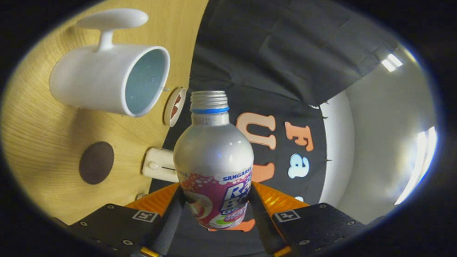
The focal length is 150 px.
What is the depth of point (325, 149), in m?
1.063
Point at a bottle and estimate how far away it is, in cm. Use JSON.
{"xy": [214, 153], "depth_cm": 9.6}
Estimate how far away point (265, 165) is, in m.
0.931
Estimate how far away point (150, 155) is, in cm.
50.6
